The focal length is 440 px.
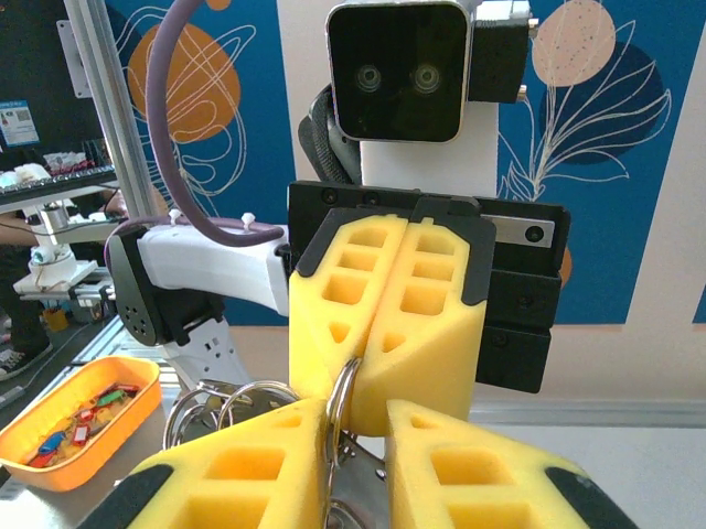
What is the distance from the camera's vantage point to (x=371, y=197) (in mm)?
158

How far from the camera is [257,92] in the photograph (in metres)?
0.613

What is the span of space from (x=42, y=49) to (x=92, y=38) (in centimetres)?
16.4

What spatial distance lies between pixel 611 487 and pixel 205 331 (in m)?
0.595

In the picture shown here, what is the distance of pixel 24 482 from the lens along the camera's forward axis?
0.637m

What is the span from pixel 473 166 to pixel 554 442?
67.4cm

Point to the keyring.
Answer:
[340, 391]

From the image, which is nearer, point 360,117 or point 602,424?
point 360,117

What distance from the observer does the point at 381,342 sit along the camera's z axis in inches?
3.76

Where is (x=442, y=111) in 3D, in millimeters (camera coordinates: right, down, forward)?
(29, -48, 136)

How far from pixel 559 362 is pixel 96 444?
778 millimetres

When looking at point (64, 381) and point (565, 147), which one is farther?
point (64, 381)

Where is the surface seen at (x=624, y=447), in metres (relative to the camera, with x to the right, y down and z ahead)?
(0.423, 0.283, 0.662)

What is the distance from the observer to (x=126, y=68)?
61.1 centimetres

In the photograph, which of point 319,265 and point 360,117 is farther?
point 360,117

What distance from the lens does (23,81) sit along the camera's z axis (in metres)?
0.663

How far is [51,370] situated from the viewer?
2.153 meters

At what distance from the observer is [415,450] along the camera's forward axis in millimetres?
69

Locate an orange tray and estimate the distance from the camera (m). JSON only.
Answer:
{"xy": [138, 406], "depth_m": 0.726}
